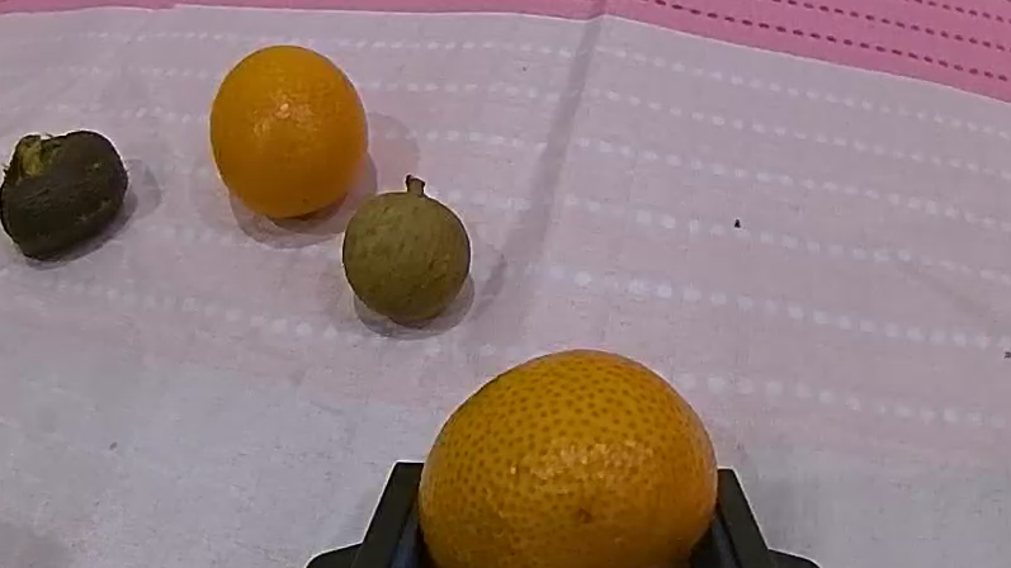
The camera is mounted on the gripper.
### Would pushing the small green-brown fruit at x=401, y=246 to the left, as seen from the camera, move it toward the orange at x=570, y=481?
no

### Would the orange at x=570, y=481 need a longer hook than the dark brown fruit at x=62, y=189 to pull it in to the camera?
no

### If each object's y is its pixel distance from the top edge of the image, which is farther from zero, the orange at x=570, y=481 or the small green-brown fruit at x=401, y=246?
the orange

### To grab the dark brown fruit at x=62, y=189 from the side while staying clear of the small green-brown fruit at x=401, y=246, approach from its left or right side, camera's view?
left

### Excluding the object nearer the left edge of the view, which one remains, the dark brown fruit at x=62, y=189 or the orange at x=570, y=481?
the orange

